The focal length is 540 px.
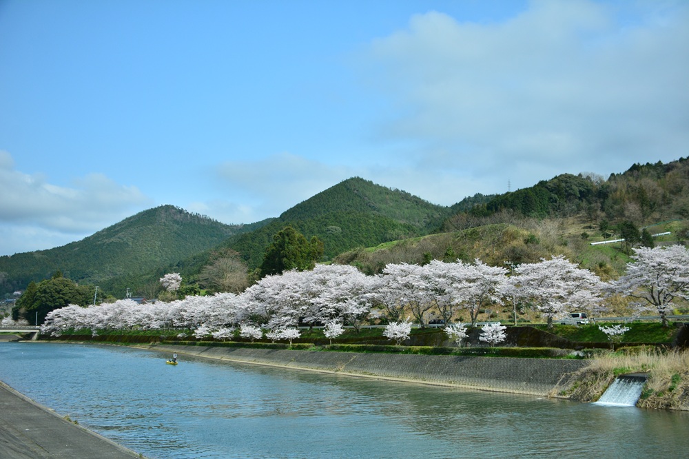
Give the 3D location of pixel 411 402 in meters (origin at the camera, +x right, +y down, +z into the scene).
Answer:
(4.20, 10.78, 34.03)

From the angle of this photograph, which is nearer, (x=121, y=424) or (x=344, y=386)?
(x=121, y=424)

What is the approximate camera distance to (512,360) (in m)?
37.9

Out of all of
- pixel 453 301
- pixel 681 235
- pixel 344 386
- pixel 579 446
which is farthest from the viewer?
pixel 681 235

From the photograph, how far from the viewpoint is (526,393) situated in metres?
35.0

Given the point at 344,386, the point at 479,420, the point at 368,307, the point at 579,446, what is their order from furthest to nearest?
1. the point at 368,307
2. the point at 344,386
3. the point at 479,420
4. the point at 579,446

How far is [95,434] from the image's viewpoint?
2281 cm

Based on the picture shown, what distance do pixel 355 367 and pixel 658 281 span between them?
26.0 m

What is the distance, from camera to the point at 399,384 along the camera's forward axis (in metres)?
43.1

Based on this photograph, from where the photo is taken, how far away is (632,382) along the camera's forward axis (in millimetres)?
30109

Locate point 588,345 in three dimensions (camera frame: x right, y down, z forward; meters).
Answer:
(17.06, 8.11, 38.06)

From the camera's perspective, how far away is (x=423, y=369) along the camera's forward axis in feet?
144

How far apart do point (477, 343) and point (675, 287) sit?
1539 centimetres

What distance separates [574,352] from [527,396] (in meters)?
4.33

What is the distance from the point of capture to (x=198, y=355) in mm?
77188

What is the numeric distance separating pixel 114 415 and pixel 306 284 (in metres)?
40.6

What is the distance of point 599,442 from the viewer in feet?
73.4

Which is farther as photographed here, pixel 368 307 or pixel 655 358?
pixel 368 307

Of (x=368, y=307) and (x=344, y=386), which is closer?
(x=344, y=386)

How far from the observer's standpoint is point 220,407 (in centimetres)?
3381

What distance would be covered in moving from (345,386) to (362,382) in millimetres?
3211

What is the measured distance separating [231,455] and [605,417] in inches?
706

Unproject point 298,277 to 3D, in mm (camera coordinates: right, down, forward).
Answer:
(-6327, 6613, 75250)
